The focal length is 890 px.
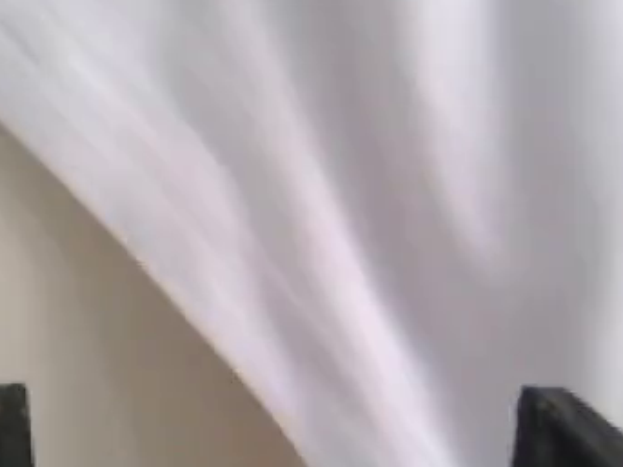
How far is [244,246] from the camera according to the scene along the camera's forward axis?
19.6 centimetres

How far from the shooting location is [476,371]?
22.0 cm

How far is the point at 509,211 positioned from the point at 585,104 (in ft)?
0.093

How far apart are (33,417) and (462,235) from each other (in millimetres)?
106

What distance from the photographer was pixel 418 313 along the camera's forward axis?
211mm

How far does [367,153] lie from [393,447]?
0.077m

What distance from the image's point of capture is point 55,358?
7.79 inches

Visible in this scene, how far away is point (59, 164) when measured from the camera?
18.0cm

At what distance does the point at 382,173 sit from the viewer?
0.196 metres

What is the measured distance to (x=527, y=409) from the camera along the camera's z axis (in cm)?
11.5

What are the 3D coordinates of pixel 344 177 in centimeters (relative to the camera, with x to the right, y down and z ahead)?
(0.7, -1.2, 19.4)

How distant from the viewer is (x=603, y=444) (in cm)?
10.1

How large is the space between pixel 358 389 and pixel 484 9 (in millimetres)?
92

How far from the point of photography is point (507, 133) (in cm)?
19.8

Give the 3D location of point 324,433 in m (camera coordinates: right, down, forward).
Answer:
(0.003, 0.049, 0.220)

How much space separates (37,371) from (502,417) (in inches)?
4.45

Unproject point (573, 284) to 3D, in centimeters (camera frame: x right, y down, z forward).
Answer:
(6.2, 1.2, 21.6)

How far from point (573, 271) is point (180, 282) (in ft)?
0.302
